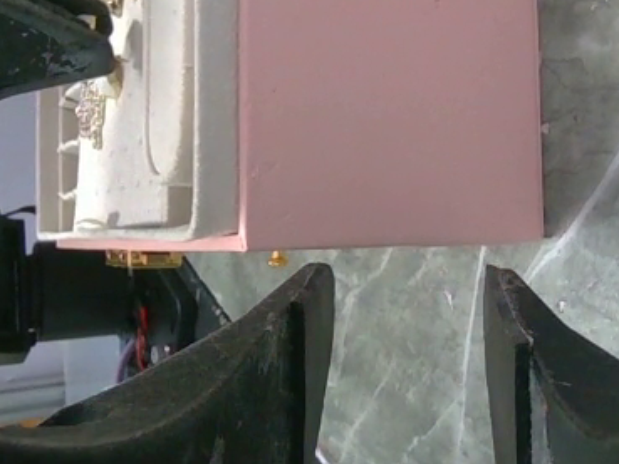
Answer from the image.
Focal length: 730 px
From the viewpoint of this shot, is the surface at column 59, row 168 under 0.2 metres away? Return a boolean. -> False
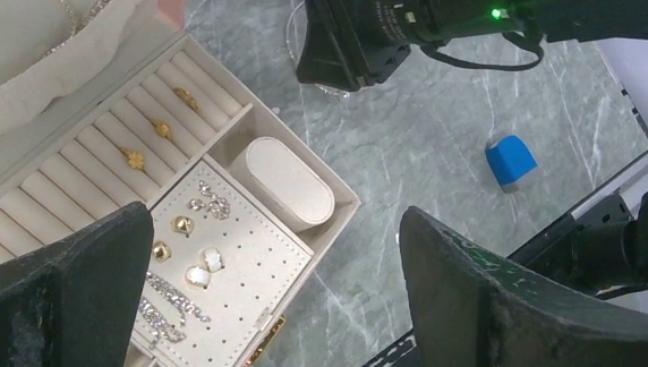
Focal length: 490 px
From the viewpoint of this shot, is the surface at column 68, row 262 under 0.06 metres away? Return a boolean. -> False
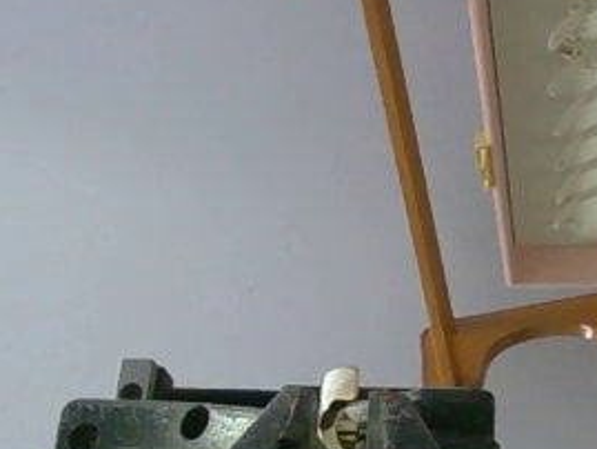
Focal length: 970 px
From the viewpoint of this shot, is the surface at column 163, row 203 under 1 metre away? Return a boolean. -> True
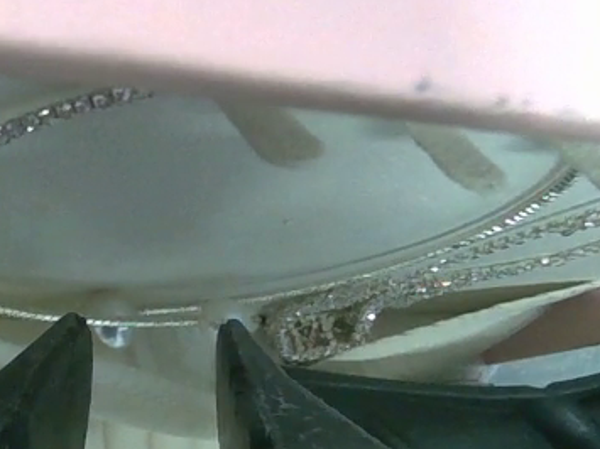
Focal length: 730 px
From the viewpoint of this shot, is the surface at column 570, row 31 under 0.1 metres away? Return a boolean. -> True
